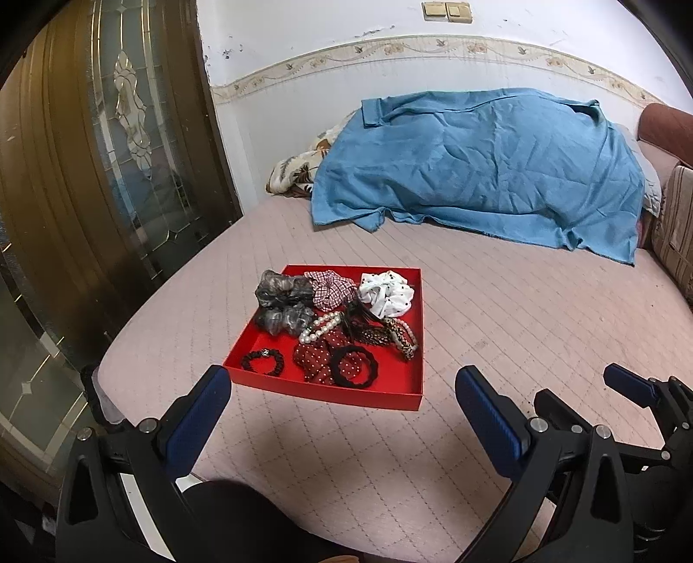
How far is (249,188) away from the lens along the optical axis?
121.0cm

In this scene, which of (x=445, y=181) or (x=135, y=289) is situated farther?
(x=135, y=289)

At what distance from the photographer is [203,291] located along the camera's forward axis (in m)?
0.512

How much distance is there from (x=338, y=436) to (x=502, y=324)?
28.1 centimetres

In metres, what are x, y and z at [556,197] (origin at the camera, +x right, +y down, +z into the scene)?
(0.519, -0.228, 0.468)

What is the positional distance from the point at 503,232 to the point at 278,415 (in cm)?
60.4

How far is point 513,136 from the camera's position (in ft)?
1.575

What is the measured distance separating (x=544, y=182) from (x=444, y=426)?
0.599 metres

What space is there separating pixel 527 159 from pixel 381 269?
1.544ft

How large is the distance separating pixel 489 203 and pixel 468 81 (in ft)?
1.677

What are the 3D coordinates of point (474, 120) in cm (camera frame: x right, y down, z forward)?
(38.2, -50.0, 59.4)

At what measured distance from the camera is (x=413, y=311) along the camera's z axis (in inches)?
15.07

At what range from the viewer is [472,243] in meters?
0.536

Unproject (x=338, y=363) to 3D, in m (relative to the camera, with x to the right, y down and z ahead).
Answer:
(-0.006, 0.083, 0.297)

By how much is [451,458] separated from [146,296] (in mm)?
1057

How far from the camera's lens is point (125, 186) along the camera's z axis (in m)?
0.654

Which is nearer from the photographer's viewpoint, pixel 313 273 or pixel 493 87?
pixel 313 273

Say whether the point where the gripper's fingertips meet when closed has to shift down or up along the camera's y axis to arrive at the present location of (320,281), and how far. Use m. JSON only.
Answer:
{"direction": "up", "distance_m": 0.051}

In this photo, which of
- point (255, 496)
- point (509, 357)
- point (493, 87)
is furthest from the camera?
point (493, 87)

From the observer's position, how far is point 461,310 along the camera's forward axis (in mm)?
384

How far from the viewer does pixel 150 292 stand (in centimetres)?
83.0

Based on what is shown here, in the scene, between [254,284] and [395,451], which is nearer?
[395,451]

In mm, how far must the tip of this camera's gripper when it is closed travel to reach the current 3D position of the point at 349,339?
207

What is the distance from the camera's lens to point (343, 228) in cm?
65.1

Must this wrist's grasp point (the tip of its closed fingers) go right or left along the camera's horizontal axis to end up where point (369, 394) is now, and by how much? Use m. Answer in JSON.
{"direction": "right", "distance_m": 0.027}

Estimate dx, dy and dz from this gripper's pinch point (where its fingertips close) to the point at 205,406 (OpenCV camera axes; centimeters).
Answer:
(-5.1, 0.8, -4.7)

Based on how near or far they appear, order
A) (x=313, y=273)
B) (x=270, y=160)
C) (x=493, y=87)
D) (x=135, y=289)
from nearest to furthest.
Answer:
1. (x=313, y=273)
2. (x=493, y=87)
3. (x=135, y=289)
4. (x=270, y=160)
